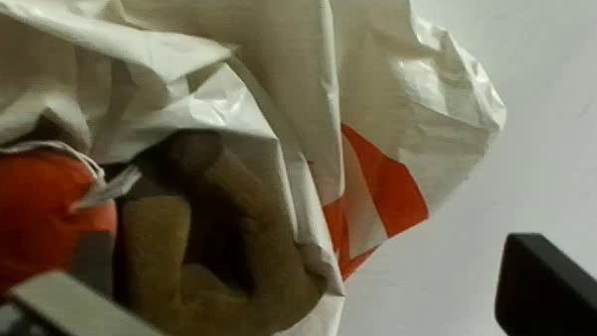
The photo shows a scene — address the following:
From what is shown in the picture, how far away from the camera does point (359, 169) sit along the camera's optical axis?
1.158 feet

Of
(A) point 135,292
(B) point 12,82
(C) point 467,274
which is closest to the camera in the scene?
(B) point 12,82

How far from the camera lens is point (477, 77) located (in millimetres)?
324

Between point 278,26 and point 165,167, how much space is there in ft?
0.259

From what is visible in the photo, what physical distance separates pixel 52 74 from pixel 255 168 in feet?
0.329

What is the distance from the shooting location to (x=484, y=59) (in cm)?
38.7

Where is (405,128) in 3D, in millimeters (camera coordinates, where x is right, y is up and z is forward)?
(47, 18, 339)

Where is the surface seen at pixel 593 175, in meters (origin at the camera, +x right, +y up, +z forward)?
(0.162, -0.004, 0.442)

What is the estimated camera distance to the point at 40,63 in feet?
0.937

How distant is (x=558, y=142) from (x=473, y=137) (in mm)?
110

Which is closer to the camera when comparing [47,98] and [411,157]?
[47,98]

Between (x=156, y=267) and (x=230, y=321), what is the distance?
0.046 meters

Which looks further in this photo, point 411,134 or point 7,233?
point 411,134

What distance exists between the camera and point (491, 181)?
16.99 inches

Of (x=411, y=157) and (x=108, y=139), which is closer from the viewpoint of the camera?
(x=108, y=139)

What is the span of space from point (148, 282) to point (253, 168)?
71 mm

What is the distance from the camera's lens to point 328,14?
0.304 m

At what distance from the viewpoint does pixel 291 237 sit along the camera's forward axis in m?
0.345

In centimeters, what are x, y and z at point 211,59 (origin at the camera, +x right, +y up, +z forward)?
(-3.8, 4.7, 31.1)

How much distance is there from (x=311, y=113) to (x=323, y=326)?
0.149 m

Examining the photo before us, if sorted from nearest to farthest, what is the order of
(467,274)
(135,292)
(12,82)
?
1. (12,82)
2. (135,292)
3. (467,274)

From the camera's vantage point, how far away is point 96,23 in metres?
0.269

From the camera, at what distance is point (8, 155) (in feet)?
0.949
